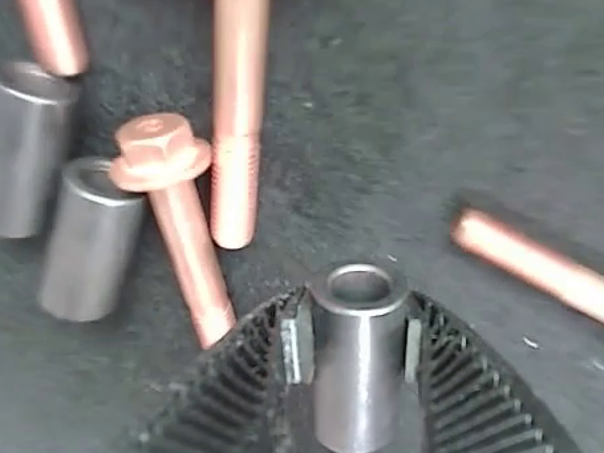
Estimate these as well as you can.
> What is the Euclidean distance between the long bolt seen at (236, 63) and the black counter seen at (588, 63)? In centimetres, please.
Roughly 7.6 centimetres in a straight line.
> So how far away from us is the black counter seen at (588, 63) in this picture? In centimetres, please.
13.4 centimetres or so.
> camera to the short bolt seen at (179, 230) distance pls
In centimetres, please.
It's 14.2 centimetres away.
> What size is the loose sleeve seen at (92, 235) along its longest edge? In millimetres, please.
Somewhere around 40 millimetres.
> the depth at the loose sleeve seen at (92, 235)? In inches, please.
5.4 inches, roughly.
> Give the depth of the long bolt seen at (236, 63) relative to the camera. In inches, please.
Roughly 4.9 inches.
